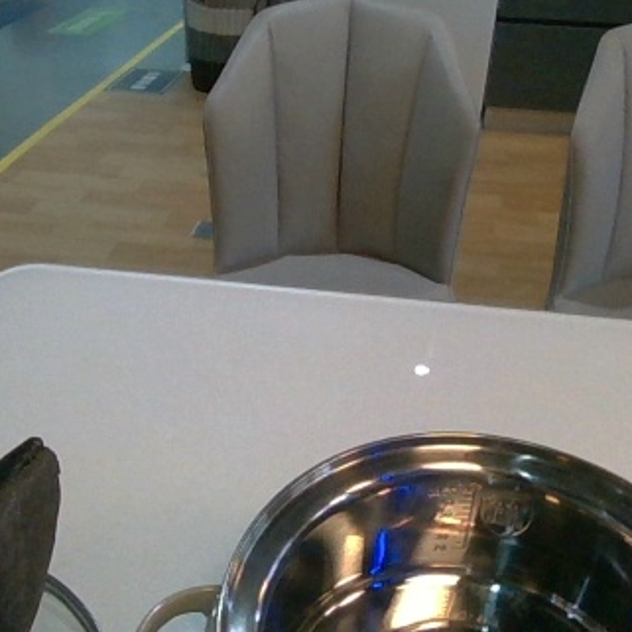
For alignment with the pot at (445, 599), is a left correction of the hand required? no
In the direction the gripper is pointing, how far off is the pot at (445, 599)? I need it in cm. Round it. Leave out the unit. 21
